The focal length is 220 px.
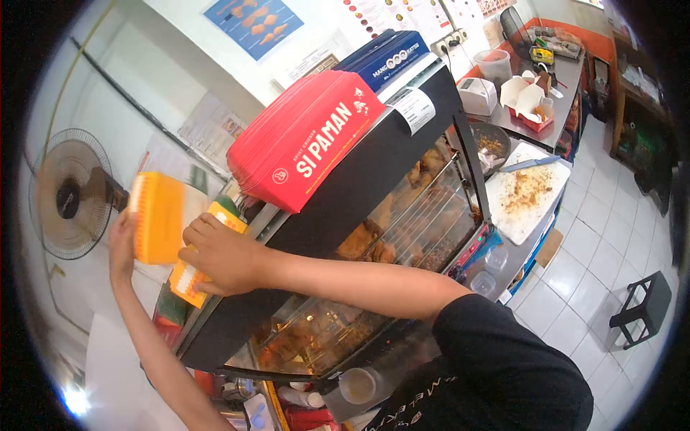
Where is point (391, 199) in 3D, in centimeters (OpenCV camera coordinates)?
(8.5, -3.7, 46.6)

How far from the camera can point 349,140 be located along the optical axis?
0.248 meters

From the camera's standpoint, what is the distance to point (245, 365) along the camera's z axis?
513mm

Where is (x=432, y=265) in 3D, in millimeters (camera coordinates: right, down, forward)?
(260, 157, 669)

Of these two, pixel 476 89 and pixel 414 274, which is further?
pixel 476 89

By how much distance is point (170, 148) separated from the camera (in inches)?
25.41

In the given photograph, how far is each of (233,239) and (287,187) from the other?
0.126 metres

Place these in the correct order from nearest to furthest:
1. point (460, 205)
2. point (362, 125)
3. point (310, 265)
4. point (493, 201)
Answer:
point (362, 125) → point (310, 265) → point (460, 205) → point (493, 201)

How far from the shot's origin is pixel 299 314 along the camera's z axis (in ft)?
1.695

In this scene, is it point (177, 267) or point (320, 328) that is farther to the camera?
point (320, 328)

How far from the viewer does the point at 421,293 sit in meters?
0.260

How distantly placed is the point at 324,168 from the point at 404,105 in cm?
16.3

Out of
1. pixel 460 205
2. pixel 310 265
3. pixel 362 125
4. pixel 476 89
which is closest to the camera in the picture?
pixel 362 125

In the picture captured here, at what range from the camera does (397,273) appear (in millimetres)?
272

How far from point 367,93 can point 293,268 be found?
239 millimetres

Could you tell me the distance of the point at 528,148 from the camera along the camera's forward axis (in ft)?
2.456

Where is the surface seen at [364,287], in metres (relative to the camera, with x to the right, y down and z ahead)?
(0.016, 0.088, 0.266)

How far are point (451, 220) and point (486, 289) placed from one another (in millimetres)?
273

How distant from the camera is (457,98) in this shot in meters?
0.347

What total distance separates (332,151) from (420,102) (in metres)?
0.170

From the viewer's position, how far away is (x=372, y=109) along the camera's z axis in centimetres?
24.8

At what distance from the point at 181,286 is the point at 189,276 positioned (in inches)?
0.89
